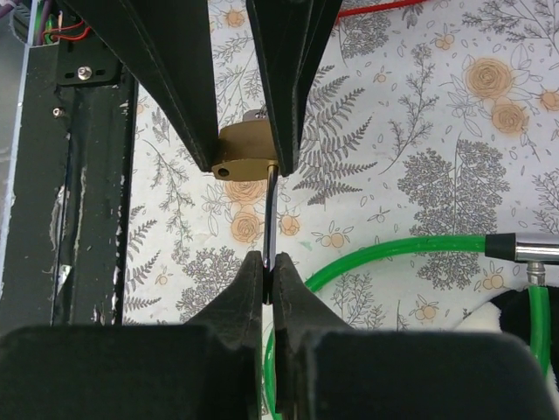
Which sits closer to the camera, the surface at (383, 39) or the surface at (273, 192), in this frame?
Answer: the surface at (273, 192)
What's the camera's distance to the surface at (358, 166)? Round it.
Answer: approx. 34 cm
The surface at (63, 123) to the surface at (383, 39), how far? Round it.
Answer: approx. 33 cm
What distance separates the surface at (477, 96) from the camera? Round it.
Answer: approx. 34 cm
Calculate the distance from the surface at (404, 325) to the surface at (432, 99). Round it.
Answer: approx. 20 cm
